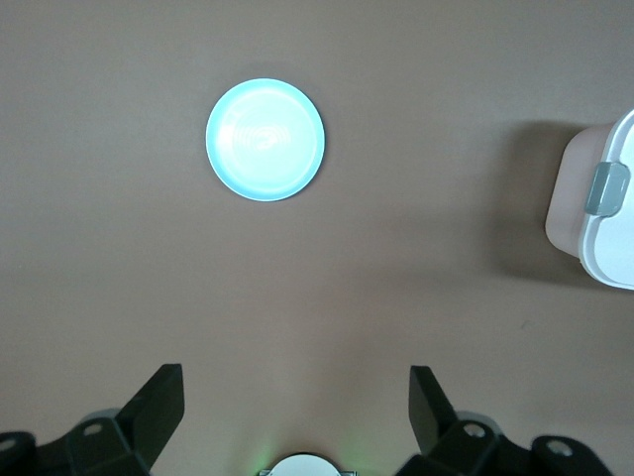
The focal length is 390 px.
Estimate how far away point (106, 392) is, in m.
0.704
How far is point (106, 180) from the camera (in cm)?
62.9
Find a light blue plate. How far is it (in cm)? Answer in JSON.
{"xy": [264, 128], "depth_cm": 60.2}
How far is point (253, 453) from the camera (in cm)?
72.4
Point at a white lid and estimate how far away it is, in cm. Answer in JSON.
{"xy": [606, 250], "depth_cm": 48.0}
